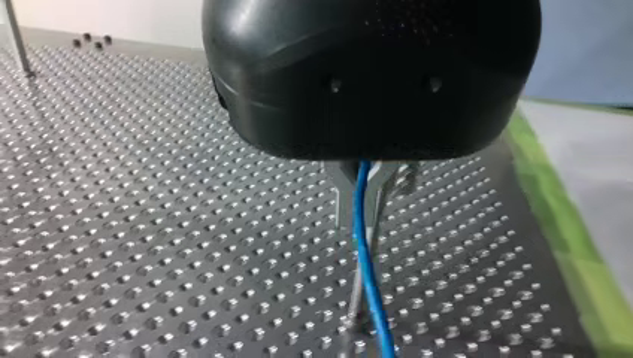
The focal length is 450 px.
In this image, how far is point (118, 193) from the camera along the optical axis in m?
0.367

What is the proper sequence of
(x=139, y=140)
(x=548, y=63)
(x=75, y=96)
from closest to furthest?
1. (x=139, y=140)
2. (x=75, y=96)
3. (x=548, y=63)

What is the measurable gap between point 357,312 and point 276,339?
0.168 feet

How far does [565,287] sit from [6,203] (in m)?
0.418

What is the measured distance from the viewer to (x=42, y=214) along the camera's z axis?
0.336 m

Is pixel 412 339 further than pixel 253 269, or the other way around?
pixel 253 269

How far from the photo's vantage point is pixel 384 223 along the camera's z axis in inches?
14.56

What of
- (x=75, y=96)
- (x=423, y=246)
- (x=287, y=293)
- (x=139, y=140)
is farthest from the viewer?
(x=75, y=96)

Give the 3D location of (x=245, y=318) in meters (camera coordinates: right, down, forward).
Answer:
(-0.046, 0.077, 0.277)

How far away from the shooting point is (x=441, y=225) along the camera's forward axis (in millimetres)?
376

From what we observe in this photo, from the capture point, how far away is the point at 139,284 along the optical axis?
0.291 m

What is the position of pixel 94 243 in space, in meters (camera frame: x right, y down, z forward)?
(-0.159, 0.036, 0.320)

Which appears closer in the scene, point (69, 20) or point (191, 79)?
point (191, 79)

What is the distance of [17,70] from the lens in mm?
533

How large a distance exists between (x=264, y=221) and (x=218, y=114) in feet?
0.628

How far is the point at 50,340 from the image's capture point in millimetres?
252

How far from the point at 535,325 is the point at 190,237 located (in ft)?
0.806

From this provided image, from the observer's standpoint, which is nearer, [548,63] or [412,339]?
[412,339]

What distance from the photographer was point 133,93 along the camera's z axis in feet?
1.704

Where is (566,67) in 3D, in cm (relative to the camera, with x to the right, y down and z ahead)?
(38.9, -20.0, 72.4)

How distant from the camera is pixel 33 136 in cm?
42.1

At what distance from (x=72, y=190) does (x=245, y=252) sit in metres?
0.156
